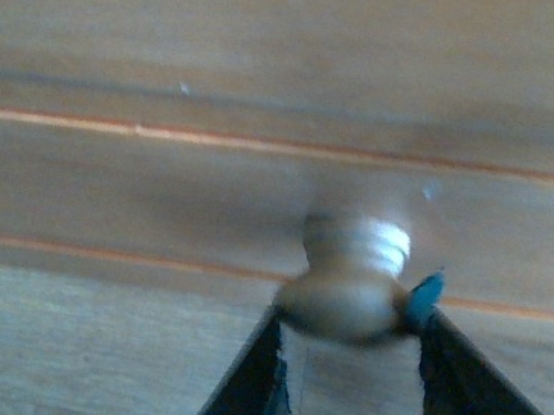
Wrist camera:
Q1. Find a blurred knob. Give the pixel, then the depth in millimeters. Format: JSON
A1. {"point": [345, 287], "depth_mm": 85}

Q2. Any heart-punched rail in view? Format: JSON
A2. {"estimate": false}

